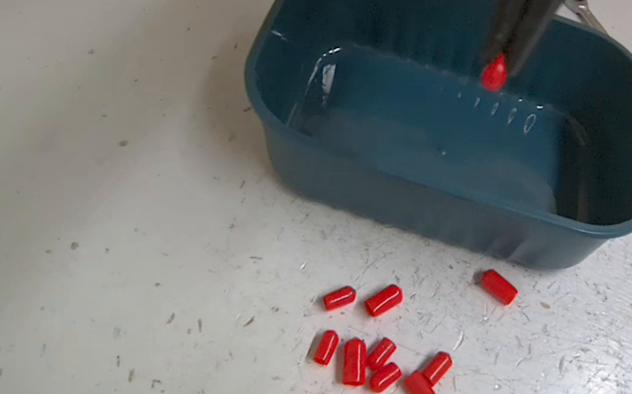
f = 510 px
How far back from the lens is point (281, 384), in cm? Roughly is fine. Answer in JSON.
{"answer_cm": 26}
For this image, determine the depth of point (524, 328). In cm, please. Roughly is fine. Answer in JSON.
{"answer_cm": 28}
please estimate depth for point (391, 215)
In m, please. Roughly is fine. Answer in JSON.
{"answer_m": 0.30}
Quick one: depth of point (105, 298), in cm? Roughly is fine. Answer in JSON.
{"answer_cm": 29}
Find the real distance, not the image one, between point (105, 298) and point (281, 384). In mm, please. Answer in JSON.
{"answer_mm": 103}
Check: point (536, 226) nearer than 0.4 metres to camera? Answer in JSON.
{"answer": true}
